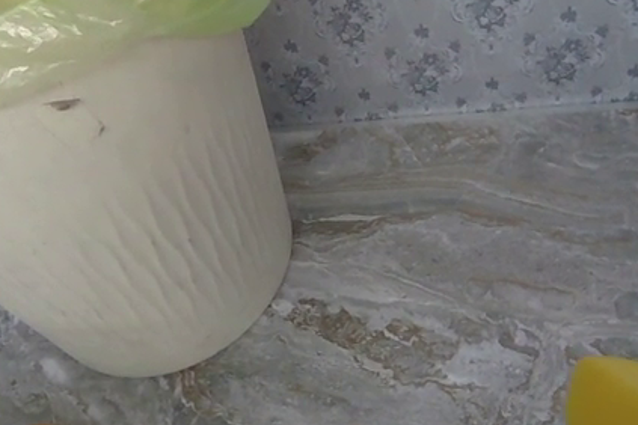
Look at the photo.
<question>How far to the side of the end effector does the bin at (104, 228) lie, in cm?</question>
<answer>left 8.6 centimetres</answer>
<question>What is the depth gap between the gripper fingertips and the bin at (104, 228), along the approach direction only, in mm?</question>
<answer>approximately 190 millimetres</answer>
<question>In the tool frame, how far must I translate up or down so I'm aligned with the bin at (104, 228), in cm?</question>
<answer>down 8.5 centimetres</answer>
